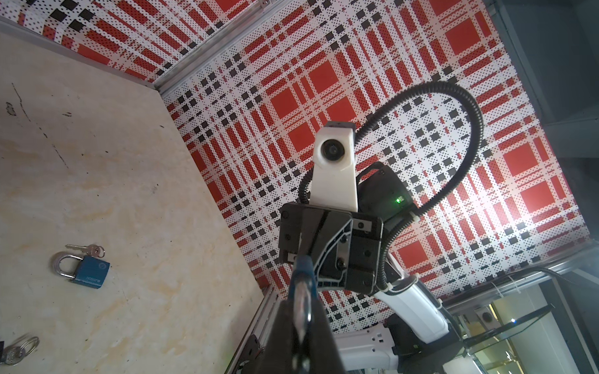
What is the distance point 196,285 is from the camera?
49.7 cm

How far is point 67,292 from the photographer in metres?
0.301

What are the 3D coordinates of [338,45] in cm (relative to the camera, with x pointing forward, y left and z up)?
(66.1, -11.6, 39.7)

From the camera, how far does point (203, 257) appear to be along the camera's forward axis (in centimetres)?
55.4

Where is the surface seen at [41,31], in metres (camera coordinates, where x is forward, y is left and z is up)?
(0.451, 0.524, 0.296)

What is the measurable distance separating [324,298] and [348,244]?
0.658 metres

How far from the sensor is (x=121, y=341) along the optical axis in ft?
1.081

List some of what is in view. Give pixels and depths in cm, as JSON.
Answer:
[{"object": "loose key", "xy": [89, 248], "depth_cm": 34.6}]

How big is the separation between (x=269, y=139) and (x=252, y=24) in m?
0.330

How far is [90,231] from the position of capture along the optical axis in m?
0.357

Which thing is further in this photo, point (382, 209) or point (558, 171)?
point (558, 171)

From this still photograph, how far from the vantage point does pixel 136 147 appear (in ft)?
1.703

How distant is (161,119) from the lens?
0.646 meters

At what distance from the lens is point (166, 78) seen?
0.718 metres

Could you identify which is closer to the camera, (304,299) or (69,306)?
(304,299)

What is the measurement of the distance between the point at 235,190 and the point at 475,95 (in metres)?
0.774

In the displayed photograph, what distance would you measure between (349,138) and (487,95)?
2.224ft
